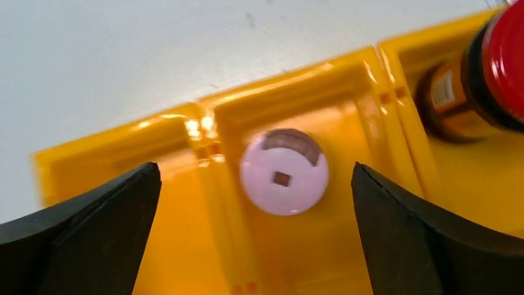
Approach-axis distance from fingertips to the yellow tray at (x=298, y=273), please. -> 0.5in
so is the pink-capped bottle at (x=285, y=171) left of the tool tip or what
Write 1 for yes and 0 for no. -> 0
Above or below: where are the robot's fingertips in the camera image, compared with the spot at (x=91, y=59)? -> below
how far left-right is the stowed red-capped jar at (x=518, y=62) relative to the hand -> 4.5in to the right
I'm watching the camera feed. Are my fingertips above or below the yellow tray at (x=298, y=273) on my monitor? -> above
